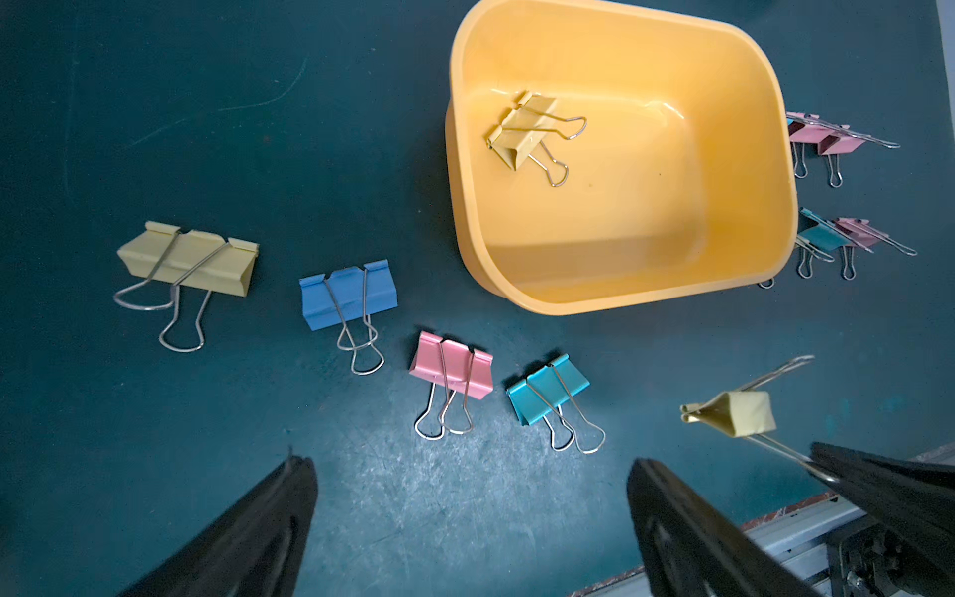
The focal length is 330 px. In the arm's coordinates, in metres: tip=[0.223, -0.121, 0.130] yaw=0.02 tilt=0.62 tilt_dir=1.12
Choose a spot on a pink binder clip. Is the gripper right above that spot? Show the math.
Pink binder clip: pixel (455, 367)
Going straight down, the gripper lands at: (413, 390)
Gap right in the picture ≈ 0.024 m
Gap up in the picture ≈ 0.014 m
Picture right, in the arm's axes = (cos(yaw), sin(yaw)) = (cos(0.02), sin(0.02)) = (1.000, 0.020)
Picture up, in the arm's axes = (-sin(yaw), cos(yaw)) = (-0.020, 1.000)
Move = gap right × picture right + gap up × picture up = 0.024 × (1.000, 0.020) + 0.014 × (-0.020, 1.000) = (0.024, 0.014) m
New position = tip + move = (0.223, -0.121) + (0.024, 0.014) = (0.247, -0.107) m
Length of the move = √(0.024² + 0.014²) = 0.028 m
Lined up (within 0.02 m)? 0.028 ≥ 0.02, so no
